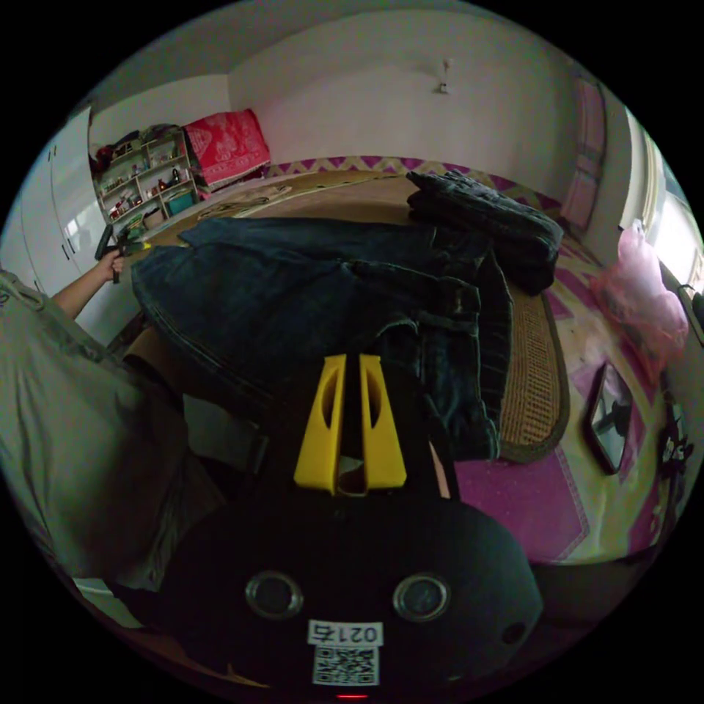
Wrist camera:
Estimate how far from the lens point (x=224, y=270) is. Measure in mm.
360 millimeters

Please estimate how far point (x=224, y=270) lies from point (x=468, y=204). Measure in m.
0.544 meters

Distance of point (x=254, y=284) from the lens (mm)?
319 millimeters

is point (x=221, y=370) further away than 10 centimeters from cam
yes

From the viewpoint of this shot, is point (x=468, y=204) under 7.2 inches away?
no

